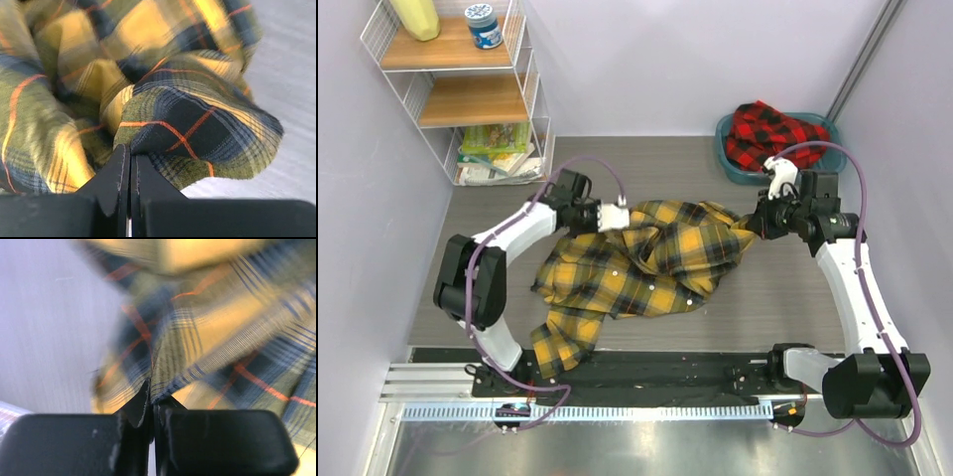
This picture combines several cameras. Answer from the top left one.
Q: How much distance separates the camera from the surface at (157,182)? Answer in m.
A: Looks like 0.095 m.
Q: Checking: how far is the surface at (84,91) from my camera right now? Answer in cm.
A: I'd say 32.7 cm.
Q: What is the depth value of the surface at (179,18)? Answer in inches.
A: Roughly 12.4 in from the viewpoint.
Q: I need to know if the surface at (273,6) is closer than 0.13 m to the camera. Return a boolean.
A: False
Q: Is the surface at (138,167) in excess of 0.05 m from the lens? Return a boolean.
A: True
